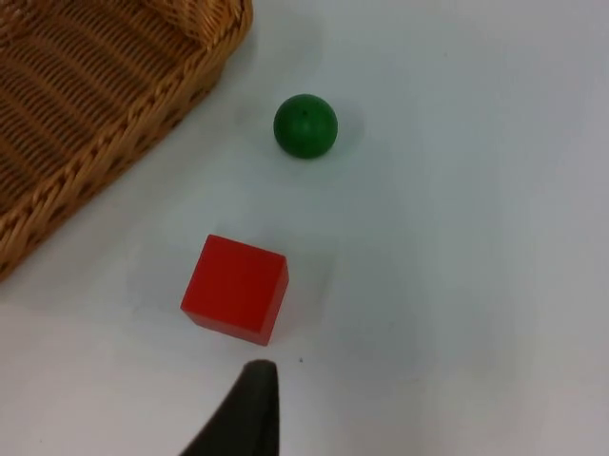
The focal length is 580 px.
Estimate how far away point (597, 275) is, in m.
0.389
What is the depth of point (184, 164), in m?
0.421
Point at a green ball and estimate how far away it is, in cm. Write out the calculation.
Pixel: (305, 125)
Endpoints: (273, 126), (338, 126)
Apparent size = 338 - 273 = 65 px
Real size ≈ 4.5 cm
Depth = focal length * real size / apparent size = 580 * 4.5 / 65 = 40.2 cm
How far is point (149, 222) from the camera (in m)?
0.405
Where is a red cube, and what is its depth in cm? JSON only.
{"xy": [235, 289], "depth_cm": 33.7}
